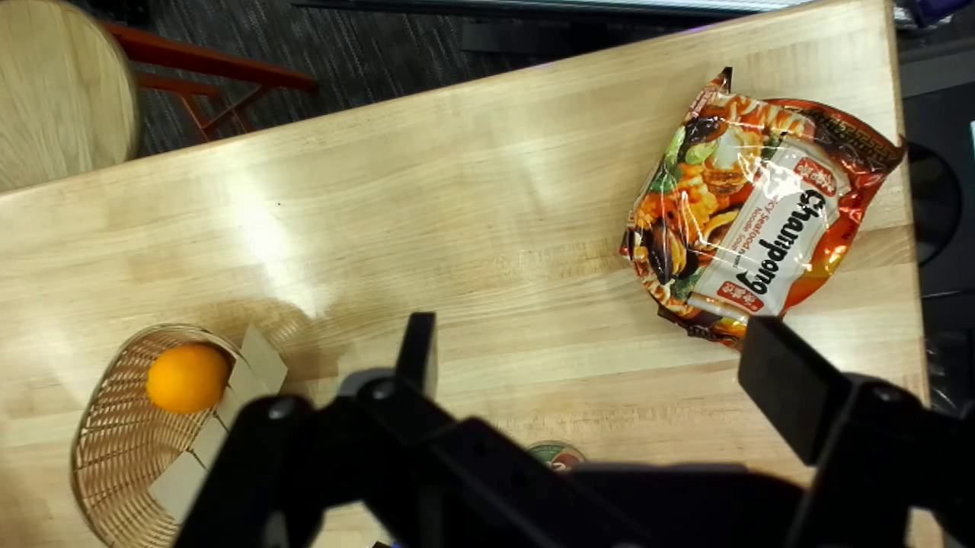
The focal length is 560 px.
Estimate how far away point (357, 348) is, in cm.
46.1
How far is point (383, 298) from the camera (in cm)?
45.0
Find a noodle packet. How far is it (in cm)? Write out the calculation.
Location: (766, 177)
Endpoints: (682, 325), (814, 102)
Apparent span = √((814 - 682)² + (325 - 102)²) = 259 px
Physical span ≈ 16.4 cm
Distance = focal length · physical span / apparent span = 560 · 16.4 / 259 = 35.5 cm
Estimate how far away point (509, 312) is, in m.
0.435
